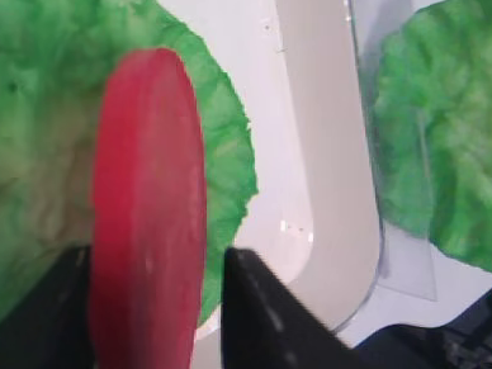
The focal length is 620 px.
offset fingertips→the red tomato slice at column 143, row 138, gripper frame, all three axes
Reply in plain English.

0.3cm to the left, 3.2cm up and 0.8cm back, relative to the hand.

